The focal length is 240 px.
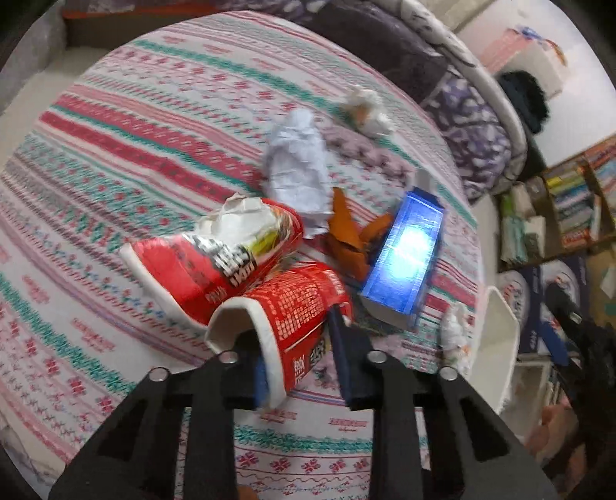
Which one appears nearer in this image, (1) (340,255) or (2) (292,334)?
(2) (292,334)

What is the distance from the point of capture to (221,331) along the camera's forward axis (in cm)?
9.8

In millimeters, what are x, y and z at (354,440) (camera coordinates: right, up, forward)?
(48, -175, 169)

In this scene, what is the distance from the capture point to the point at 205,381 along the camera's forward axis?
63 millimetres

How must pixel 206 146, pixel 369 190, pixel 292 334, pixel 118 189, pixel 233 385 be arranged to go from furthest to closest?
1. pixel 369 190
2. pixel 206 146
3. pixel 118 189
4. pixel 292 334
5. pixel 233 385

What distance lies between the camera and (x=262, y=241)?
0.120 metres

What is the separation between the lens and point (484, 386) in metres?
0.332

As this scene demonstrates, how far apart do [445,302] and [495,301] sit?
198 mm

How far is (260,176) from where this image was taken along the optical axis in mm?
193

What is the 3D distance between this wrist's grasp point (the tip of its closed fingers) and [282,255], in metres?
0.037

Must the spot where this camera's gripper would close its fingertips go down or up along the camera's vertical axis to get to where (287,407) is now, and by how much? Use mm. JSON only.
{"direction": "down", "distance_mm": 85}

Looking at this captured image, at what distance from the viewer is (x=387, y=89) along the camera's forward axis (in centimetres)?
30.4

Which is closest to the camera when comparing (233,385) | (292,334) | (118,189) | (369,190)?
(233,385)

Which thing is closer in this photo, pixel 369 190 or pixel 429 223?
pixel 429 223

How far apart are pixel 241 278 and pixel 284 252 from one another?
1.43 inches

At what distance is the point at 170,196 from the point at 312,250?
124mm

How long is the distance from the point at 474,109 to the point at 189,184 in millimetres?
531

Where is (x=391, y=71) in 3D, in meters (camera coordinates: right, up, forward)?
(0.167, 0.347, 0.326)

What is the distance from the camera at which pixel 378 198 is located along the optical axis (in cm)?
23.7

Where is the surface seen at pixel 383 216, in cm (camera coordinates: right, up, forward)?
(7.2, 3.4, 20.3)

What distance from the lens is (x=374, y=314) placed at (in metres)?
0.186

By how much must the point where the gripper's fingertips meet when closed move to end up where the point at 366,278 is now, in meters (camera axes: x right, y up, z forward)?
(0.050, 0.016, 0.052)

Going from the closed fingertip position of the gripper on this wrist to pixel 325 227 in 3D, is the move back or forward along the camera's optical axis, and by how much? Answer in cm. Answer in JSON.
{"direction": "forward", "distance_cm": 4.8}

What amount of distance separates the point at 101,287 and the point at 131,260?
0.295 feet

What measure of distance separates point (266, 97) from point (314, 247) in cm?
17.2

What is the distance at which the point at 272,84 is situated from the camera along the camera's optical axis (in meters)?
0.218

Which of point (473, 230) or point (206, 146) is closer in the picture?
point (206, 146)
